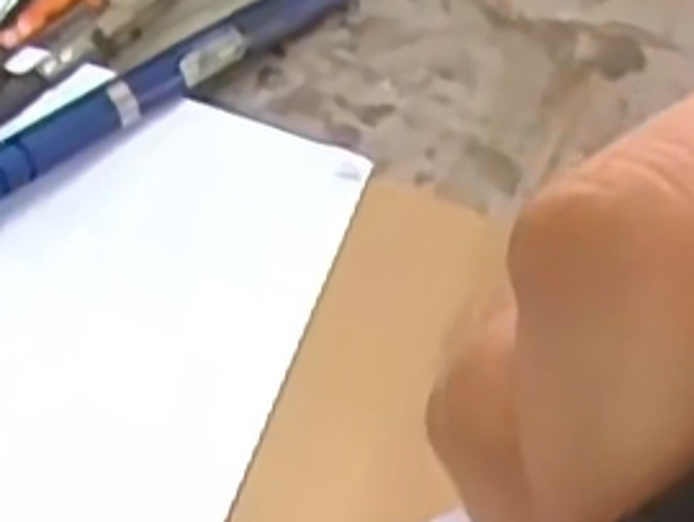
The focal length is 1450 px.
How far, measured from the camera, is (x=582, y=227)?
11.0 cm

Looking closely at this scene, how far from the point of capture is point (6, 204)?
323 millimetres

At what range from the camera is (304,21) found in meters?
0.373

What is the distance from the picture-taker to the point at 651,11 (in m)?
0.394

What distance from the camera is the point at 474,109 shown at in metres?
0.372

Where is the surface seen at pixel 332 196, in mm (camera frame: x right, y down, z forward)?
(-3, -15, 342)

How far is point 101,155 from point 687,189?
23.9 centimetres

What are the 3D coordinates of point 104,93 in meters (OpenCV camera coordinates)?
(-0.056, -0.039, 0.333)

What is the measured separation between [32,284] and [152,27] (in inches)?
3.38

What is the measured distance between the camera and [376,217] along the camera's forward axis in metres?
0.346

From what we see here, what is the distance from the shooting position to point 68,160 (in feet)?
1.076

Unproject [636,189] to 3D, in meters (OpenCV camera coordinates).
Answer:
(0.021, -0.005, 0.110)

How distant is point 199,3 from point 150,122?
54 millimetres

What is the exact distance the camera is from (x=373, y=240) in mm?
346

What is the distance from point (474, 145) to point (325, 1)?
0.174 ft

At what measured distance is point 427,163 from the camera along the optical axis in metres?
0.363
